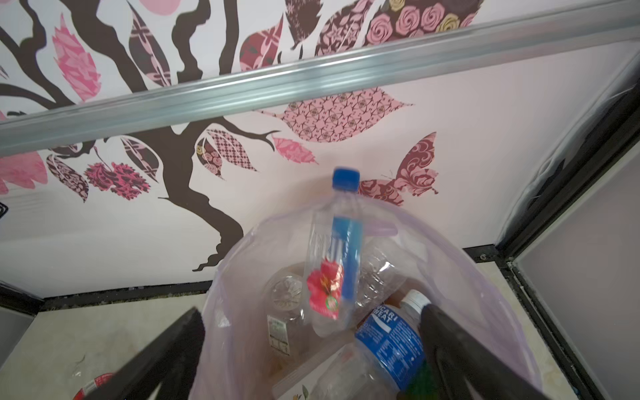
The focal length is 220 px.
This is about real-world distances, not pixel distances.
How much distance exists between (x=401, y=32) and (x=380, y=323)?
29.1cm

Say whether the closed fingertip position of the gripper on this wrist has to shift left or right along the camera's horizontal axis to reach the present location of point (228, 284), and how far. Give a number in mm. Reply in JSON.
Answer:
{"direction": "left", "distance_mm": 87}

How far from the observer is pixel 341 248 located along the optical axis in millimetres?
229

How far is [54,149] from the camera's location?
31.1 cm

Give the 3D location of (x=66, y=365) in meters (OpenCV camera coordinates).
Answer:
(-0.522, 0.345, 0.476)

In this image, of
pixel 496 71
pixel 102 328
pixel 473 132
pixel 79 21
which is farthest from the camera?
pixel 102 328

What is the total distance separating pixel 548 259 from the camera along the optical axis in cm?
44.1

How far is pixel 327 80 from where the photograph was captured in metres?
0.235

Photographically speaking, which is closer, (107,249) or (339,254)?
(339,254)

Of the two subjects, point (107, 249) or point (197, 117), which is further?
point (107, 249)

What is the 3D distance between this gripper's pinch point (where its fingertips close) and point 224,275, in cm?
16.2

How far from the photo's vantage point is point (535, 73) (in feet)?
0.899

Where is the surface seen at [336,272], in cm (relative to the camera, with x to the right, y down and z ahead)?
(2.5, 7.6, 22.8)

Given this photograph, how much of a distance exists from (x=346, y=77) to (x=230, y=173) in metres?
0.229

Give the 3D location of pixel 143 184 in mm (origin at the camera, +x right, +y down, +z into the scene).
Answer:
(-277, -12, 369)

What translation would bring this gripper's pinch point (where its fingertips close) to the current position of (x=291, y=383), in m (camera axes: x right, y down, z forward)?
(-0.025, 0.159, 0.168)

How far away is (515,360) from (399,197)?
0.954ft

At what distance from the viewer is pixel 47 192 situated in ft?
1.201

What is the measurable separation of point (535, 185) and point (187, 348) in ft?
1.869

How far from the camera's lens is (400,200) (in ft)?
1.444

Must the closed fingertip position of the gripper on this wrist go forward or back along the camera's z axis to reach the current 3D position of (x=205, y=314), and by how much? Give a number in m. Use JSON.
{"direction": "forward", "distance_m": 0.112}

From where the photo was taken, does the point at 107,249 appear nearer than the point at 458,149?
No

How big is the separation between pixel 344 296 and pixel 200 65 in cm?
27.6

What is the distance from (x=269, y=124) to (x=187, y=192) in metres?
0.194

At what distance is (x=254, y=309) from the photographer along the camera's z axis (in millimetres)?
268

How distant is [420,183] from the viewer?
408mm

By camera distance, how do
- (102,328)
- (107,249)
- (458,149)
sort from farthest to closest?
(102,328), (107,249), (458,149)
